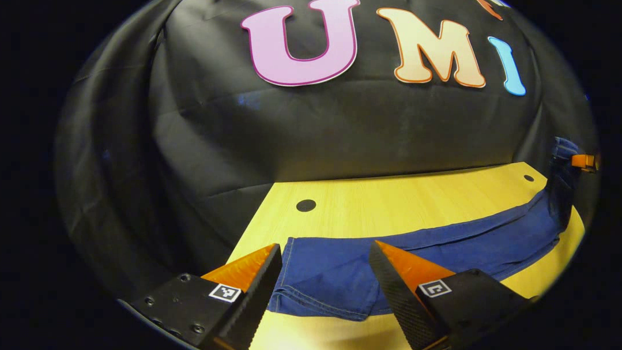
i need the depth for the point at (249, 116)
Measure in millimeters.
473 millimeters
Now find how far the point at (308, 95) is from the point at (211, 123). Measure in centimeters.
30.9 centimeters
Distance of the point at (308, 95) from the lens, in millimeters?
423 millimeters
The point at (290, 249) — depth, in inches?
13.9 inches
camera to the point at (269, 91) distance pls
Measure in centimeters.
42.6 centimeters
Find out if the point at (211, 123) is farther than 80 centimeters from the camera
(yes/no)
no
